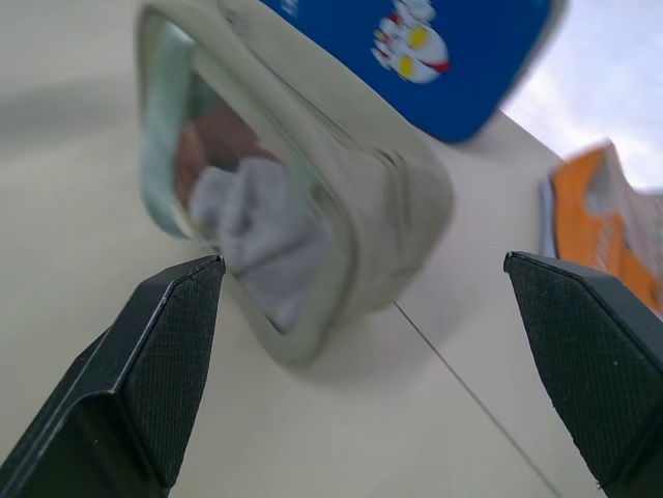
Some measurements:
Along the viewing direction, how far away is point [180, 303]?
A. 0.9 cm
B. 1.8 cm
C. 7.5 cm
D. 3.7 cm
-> C
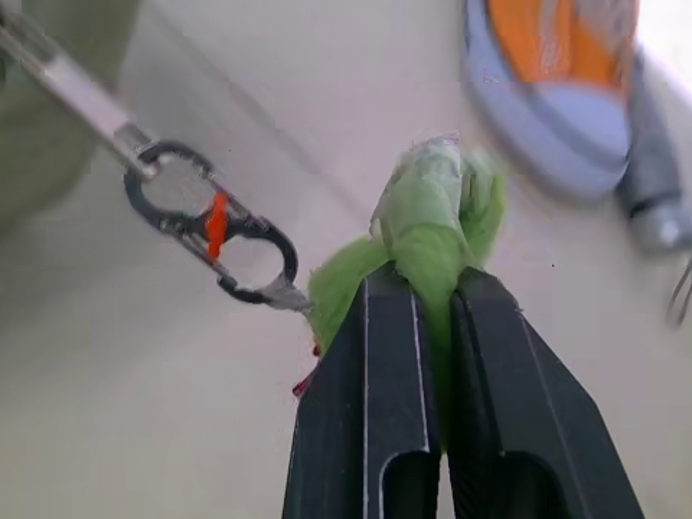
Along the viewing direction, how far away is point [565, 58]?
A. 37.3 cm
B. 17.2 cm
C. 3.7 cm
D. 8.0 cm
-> A
